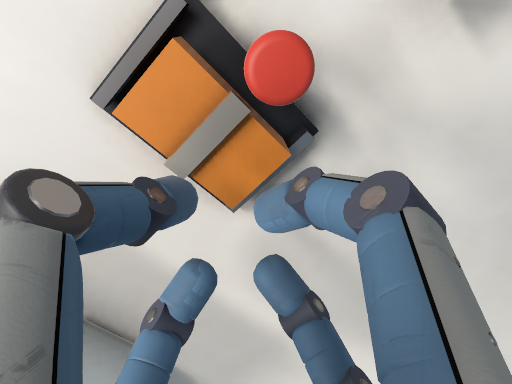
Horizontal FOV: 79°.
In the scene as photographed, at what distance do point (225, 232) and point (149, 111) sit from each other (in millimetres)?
115

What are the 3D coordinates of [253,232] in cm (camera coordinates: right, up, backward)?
(-0.2, -3.1, -23.5)

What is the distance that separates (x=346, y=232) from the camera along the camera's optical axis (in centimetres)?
8.3

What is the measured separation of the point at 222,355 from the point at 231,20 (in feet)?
0.928

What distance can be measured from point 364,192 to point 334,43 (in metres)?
0.133

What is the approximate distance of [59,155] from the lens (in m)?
0.196

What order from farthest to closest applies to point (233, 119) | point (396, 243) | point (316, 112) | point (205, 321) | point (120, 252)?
1. point (205, 321)
2. point (120, 252)
3. point (316, 112)
4. point (233, 119)
5. point (396, 243)

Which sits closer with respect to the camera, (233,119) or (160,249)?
(233,119)

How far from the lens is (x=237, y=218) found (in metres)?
0.228

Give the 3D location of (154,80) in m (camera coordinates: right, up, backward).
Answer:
(-0.045, 0.049, -0.138)

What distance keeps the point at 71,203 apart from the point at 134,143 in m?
0.138

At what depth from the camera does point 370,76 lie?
0.619ft

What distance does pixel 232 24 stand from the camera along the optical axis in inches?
6.68

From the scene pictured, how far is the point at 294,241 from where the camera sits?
0.242 metres

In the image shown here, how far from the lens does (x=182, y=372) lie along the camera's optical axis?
306 millimetres

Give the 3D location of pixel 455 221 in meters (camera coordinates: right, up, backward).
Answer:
(0.158, -0.023, -0.246)

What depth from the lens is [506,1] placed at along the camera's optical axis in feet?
0.575

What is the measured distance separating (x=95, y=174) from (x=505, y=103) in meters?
0.272

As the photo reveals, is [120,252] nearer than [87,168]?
No

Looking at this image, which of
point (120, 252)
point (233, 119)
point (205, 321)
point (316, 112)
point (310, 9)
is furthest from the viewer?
point (205, 321)

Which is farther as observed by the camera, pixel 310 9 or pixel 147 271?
pixel 147 271

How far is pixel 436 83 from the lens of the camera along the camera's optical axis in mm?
194

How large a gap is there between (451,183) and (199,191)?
7.23 inches
